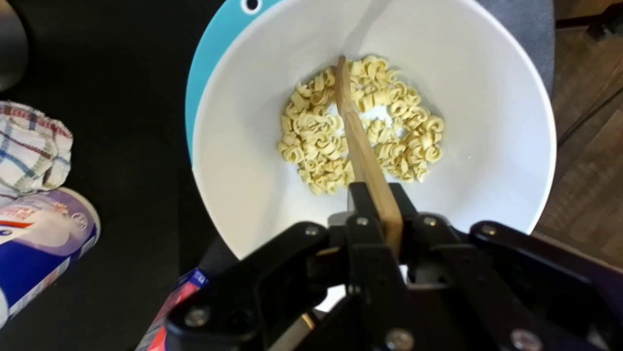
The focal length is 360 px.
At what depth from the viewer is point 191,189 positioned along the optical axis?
0.48 meters

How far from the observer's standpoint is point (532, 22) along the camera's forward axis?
372 millimetres

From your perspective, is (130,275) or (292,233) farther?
(130,275)

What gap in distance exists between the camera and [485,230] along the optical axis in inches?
4.66

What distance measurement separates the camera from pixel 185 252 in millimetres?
523

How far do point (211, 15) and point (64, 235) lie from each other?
0.32 m

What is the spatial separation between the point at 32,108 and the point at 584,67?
1382 mm

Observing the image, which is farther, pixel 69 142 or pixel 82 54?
pixel 69 142

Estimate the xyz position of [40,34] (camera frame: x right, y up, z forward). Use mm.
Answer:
(-322, 167, 420)

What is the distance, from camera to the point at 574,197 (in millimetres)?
1265

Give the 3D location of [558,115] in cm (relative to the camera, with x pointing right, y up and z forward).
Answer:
(79.6, 20.0, 116.5)

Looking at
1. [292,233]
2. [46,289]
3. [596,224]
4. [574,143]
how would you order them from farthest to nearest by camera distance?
[596,224]
[574,143]
[46,289]
[292,233]

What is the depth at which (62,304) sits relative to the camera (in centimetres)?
57.3

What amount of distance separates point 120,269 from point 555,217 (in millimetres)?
1393

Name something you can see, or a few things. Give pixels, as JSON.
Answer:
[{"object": "wooden spoon", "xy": [362, 146]}, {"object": "pasta", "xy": [316, 134]}]

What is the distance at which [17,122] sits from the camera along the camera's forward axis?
1.488 ft

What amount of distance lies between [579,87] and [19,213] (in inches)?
55.77

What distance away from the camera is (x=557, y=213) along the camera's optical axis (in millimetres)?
1294
